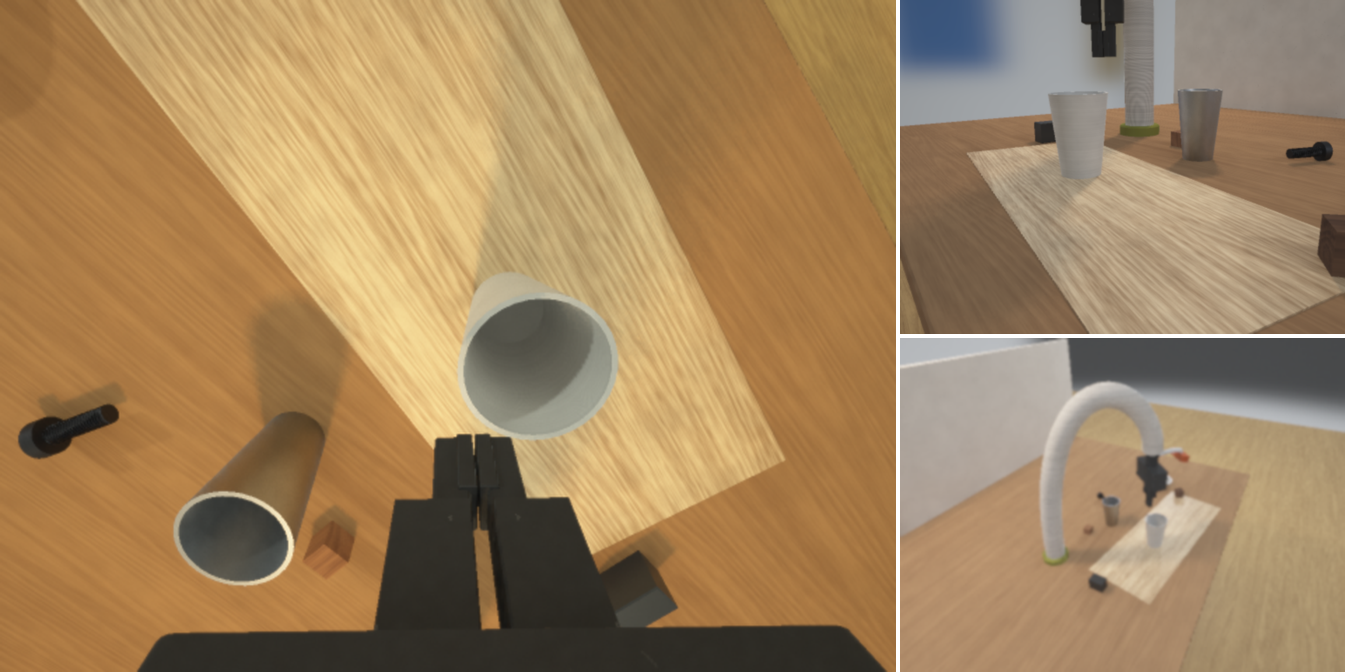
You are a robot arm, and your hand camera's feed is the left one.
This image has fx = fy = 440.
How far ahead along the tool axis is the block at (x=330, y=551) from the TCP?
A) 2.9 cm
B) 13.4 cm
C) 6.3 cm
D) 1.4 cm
B
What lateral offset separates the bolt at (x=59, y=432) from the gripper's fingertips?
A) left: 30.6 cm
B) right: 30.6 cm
A
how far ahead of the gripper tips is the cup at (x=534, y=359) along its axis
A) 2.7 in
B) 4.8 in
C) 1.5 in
B
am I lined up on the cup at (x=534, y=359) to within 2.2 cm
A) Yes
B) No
B
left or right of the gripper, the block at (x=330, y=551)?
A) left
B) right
A
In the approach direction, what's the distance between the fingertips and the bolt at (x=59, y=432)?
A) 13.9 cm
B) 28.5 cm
A
